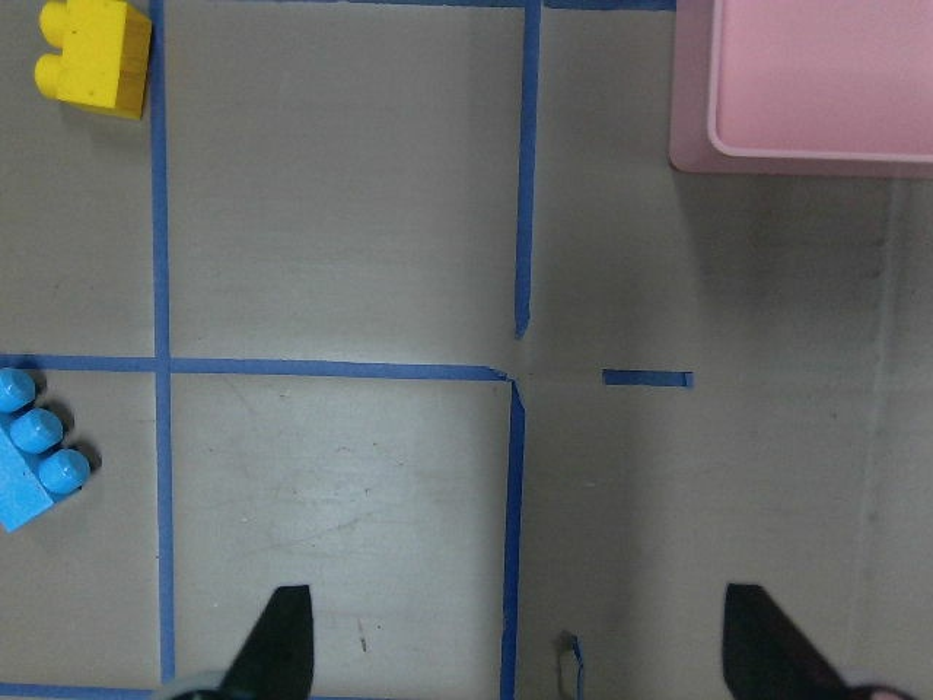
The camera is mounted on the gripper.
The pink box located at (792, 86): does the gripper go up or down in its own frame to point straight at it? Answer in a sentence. Go up.
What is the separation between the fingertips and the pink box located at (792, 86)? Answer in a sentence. The fingertips are 40.0 cm from the pink box.
